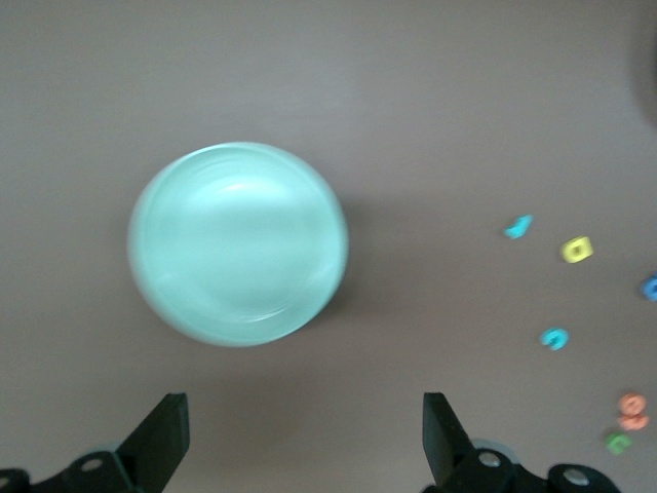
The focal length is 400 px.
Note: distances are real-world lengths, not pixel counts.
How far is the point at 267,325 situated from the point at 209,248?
0.320ft

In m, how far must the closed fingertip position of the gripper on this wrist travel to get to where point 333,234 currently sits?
0.241

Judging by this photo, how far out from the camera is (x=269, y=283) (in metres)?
0.411

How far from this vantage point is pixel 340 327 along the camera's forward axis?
0.437 m

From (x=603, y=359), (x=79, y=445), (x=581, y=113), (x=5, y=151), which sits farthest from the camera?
(x=603, y=359)

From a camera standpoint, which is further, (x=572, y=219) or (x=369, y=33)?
(x=572, y=219)

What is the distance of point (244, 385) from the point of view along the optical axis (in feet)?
1.449

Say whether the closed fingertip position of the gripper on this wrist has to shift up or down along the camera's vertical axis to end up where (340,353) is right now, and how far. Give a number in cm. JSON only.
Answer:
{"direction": "down", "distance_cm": 5.2}

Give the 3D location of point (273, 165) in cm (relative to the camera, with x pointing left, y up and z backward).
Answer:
(5.5, 8.1, -37.8)

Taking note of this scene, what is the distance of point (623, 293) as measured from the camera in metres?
0.462

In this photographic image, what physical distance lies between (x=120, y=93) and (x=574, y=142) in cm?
45.6

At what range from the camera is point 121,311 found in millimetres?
410

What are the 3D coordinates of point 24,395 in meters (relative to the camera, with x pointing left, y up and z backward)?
(0.328, -0.154, -0.420)

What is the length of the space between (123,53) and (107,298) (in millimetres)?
236

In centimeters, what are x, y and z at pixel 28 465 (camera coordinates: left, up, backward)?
(33.6, -23.8, -43.8)

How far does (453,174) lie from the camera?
16.20 inches

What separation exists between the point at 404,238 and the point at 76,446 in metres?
0.429

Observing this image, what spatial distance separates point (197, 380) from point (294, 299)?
0.471ft

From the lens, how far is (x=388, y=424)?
470mm

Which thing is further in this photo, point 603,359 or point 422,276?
point 603,359

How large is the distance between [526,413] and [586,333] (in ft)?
0.399

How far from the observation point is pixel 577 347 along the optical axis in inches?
18.61

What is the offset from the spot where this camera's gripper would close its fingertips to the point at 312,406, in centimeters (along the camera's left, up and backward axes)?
(1.2, -11.6, -29.1)

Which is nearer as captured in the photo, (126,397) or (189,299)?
(189,299)

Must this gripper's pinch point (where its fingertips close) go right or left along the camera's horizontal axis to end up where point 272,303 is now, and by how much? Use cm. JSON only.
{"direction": "left", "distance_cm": 5.1}

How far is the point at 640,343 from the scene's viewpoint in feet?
1.576

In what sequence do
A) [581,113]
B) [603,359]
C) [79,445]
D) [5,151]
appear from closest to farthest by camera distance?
[5,151] → [581,113] → [79,445] → [603,359]
